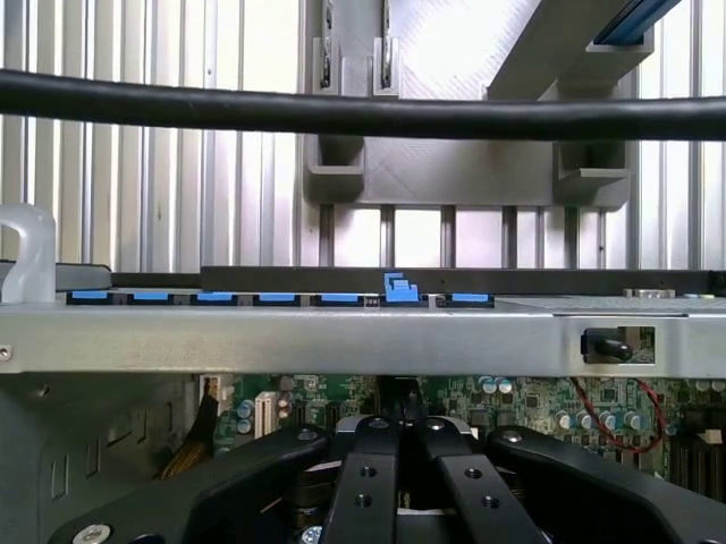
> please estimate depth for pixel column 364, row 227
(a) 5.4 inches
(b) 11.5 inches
b
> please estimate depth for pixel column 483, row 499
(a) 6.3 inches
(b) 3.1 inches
b
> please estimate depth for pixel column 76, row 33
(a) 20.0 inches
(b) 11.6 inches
b
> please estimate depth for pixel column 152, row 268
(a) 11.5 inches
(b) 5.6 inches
a
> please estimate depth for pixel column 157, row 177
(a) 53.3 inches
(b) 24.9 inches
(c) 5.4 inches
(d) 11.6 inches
d
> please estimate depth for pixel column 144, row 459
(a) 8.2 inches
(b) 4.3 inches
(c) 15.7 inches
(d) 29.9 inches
a
